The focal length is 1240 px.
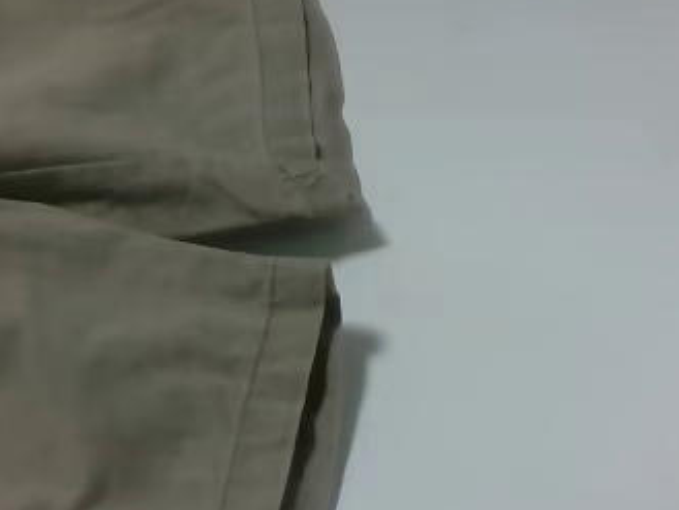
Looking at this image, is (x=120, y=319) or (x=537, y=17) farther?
(x=537, y=17)

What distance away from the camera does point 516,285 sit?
496 mm

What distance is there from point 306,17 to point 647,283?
214mm

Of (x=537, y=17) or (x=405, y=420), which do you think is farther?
(x=537, y=17)

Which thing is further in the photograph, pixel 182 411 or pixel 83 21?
pixel 83 21

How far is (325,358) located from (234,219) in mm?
75

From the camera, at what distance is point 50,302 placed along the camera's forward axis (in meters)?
0.455

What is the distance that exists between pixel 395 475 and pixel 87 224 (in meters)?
0.154

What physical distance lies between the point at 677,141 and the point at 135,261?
24.7 cm

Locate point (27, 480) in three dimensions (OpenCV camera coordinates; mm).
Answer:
(-107, 77, 418)

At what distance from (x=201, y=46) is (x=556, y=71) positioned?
0.165m

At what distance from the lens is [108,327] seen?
451mm

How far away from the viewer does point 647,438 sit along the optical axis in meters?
0.447

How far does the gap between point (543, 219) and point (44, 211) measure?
20.4 centimetres

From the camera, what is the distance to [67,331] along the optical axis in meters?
0.449

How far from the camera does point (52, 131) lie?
0.504 m

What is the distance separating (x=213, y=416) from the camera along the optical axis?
43.5 centimetres

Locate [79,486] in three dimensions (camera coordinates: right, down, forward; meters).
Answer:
(-0.089, 0.079, 0.419)

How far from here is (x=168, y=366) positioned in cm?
44.5

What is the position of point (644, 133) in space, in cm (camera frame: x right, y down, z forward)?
(13.3, -5.3, 56.3)

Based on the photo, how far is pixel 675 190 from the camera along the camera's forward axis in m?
0.538
